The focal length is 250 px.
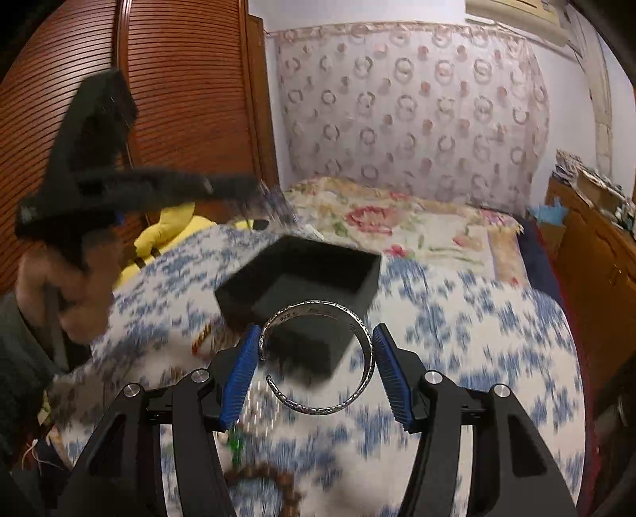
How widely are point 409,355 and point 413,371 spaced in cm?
1.0

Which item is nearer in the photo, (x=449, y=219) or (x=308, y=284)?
(x=308, y=284)

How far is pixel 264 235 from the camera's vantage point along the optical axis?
436 millimetres

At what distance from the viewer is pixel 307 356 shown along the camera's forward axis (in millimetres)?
198

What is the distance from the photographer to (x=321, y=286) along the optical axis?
305mm

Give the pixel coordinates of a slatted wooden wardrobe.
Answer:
(179, 100)

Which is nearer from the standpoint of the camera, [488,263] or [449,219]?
[488,263]

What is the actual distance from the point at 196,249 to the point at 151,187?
0.349 metres

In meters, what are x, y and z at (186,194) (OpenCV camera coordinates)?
(-0.076, -0.043, 0.124)

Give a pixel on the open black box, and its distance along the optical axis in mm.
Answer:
(302,275), 321 mm

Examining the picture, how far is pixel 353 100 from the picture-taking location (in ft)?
5.403

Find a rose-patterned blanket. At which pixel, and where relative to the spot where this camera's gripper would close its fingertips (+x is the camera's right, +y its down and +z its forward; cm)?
(398, 223), offset (36.4, -23.8, 91.7)

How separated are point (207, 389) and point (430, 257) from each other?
2.890 ft

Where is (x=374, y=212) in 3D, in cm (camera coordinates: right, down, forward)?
(28.1, -26.9, 114.7)

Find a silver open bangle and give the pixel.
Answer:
[360, 318]

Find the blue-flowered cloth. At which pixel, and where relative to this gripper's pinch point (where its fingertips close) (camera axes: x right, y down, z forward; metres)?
(477, 338), offset (0.173, 0.039, 0.086)

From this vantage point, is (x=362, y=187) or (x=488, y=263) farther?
(x=362, y=187)

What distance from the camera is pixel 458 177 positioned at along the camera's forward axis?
164.0 cm

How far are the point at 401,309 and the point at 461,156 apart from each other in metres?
1.884

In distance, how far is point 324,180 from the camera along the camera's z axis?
1.390 m

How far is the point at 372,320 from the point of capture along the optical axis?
10.09 inches

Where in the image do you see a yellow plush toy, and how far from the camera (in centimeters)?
(171, 227), 60.3 centimeters

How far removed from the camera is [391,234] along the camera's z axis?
96.6 centimetres
